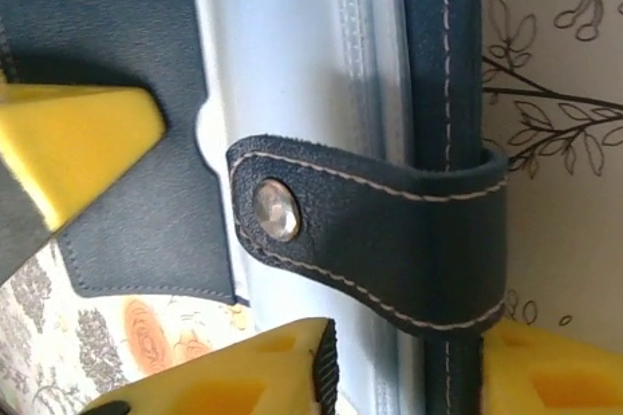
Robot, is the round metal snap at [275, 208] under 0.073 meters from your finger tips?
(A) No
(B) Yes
B
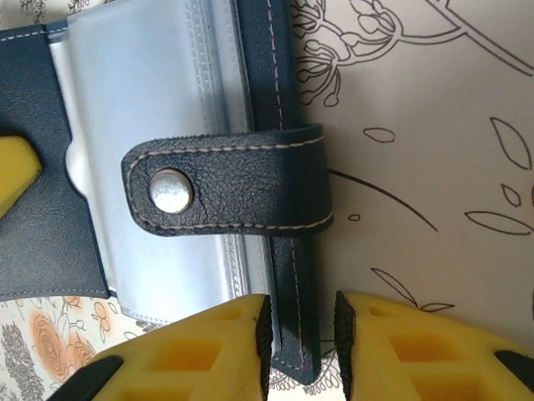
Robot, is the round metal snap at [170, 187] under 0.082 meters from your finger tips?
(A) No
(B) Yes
B
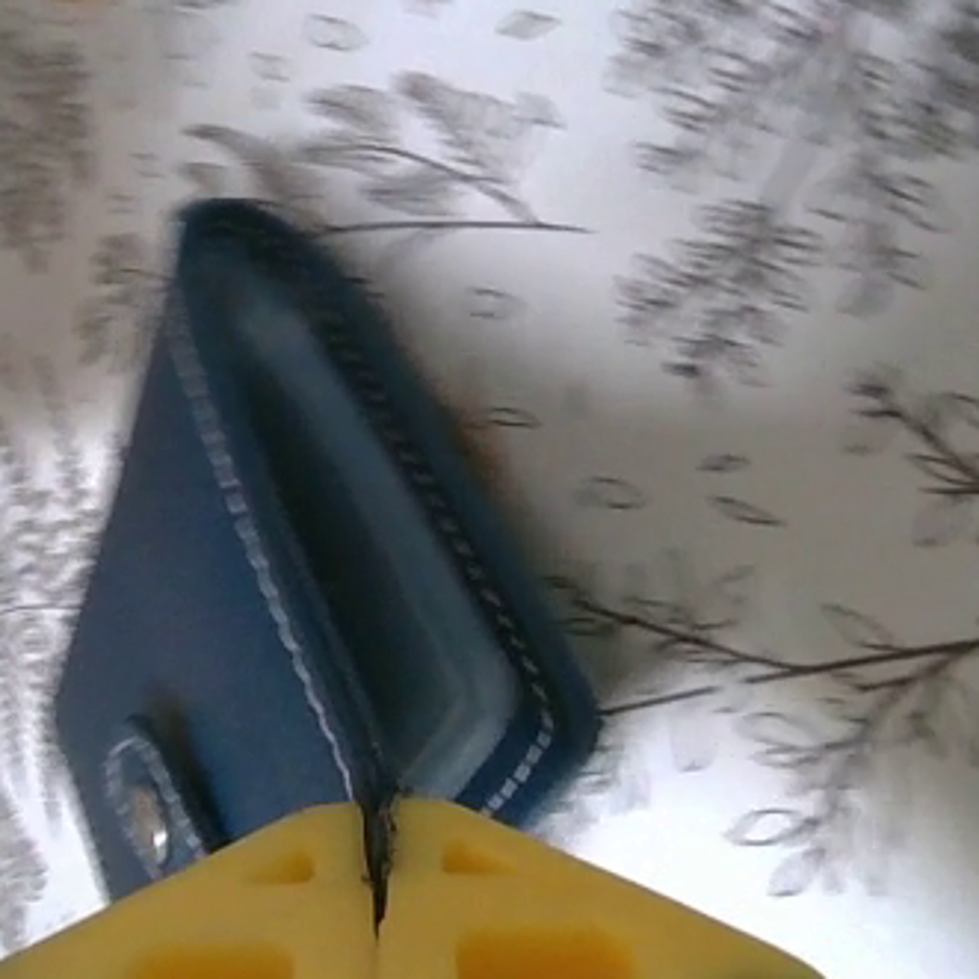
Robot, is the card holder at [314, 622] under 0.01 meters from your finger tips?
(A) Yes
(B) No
B
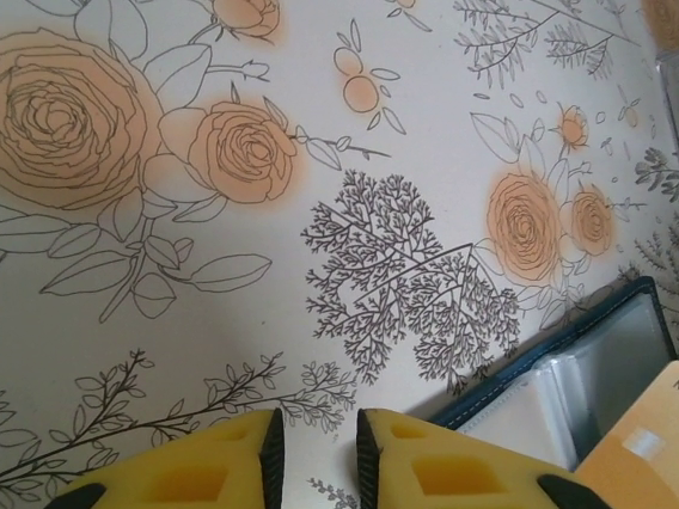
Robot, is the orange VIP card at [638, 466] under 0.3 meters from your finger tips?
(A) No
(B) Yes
B
